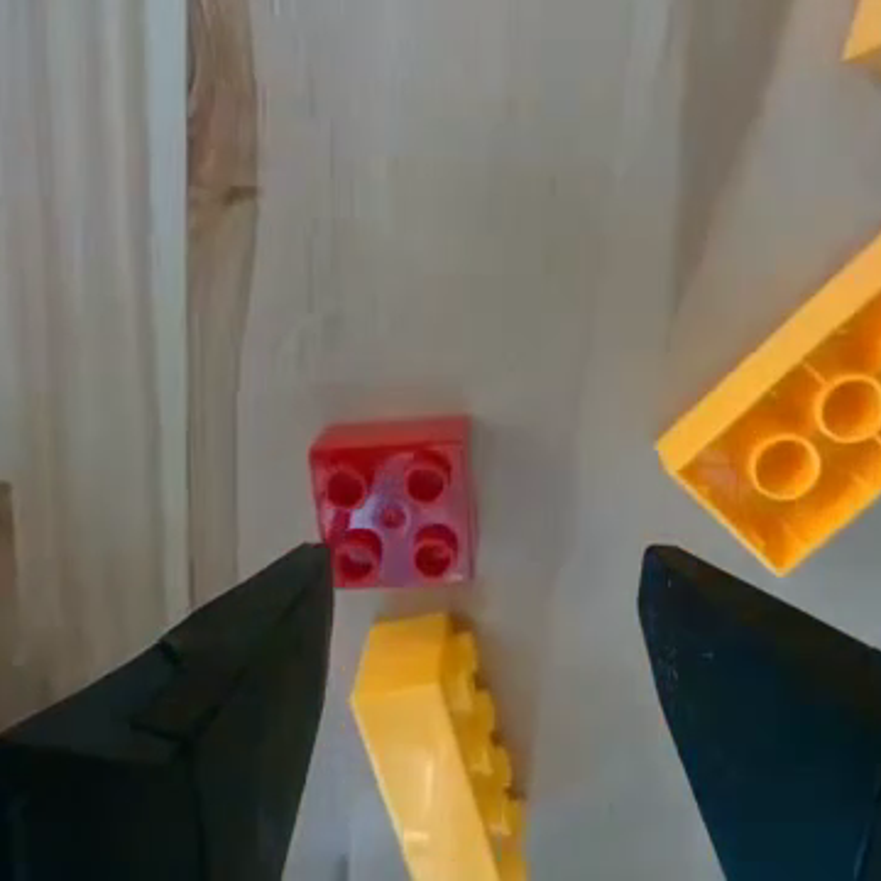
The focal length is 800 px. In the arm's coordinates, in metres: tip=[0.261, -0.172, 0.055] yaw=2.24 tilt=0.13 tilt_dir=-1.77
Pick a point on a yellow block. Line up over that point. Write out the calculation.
Yellow block: at (436, 732)
Where the gripper would land: (502, 454)
Error right in the image ≈ -0.013 m
Error up in the image ≈ -0.053 m
Image right, in the arm's axes = (cos(yaw), sin(yaw)) = (cos(2.24), sin(2.24)) = (-0.620, 0.784)
Image up, in the arm's axes = (-sin(yaw), cos(yaw)) = (-0.784, -0.620)
Move = error right × image right + error up × image up = -0.013 × (-0.620, 0.784) + (-0.053) × (-0.784, -0.620) = (0.050, 0.023) m
Target = tip + move = (0.261, -0.172) + (0.050, 0.023) = (0.311, -0.149) m
Distance to move = √(0.050² + 0.023²) = 0.055 m
Lined up before the move (within 0.02 m)? 0.055 ≥ 0.02, so no
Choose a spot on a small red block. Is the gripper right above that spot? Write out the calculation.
Small red block: at (392, 500)
Where the gripper would land: (502, 454)
Error right in the image ≈ -0.024 m
Error up in the image ≈ -0.006 m
Image right, in the arm's axes = (cos(yaw), sin(yaw)) = (cos(2.24), sin(2.24)) = (-0.620, 0.784)
Image up, in the arm's axes = (-sin(yaw), cos(yaw)) = (-0.784, -0.620)
Move = error right × image right + error up × image up = -0.024 × (-0.620, 0.784) + (-0.006) × (-0.784, -0.620) = (0.020, -0.015) m
Target = tip + move = (0.261, -0.172) + (0.020, -0.015) = (0.281, -0.187) m
Distance to move = √(0.020² + (-0.015)²) = 0.025 m
Lined up (within 0.02 m)? 0.025 ≥ 0.02, so no
